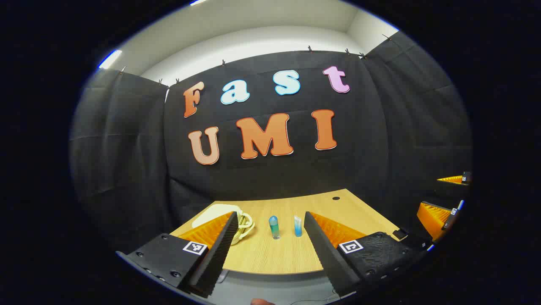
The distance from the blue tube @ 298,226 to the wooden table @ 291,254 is 15 cm.
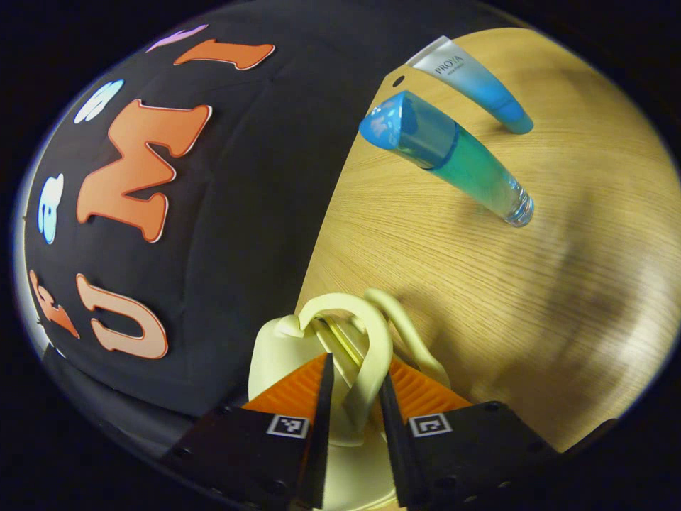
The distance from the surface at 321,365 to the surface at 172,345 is 65 cm.
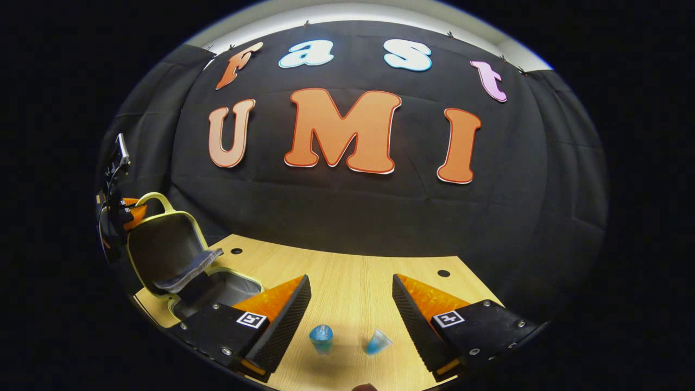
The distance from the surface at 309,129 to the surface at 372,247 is 53 cm.
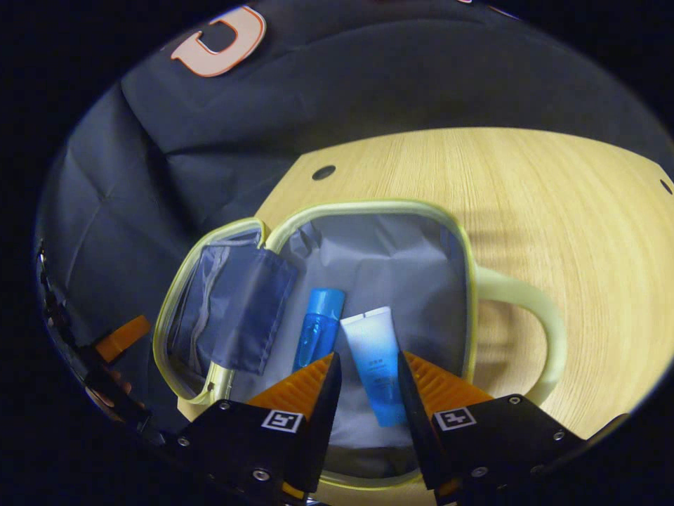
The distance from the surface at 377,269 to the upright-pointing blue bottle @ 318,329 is 9 cm.
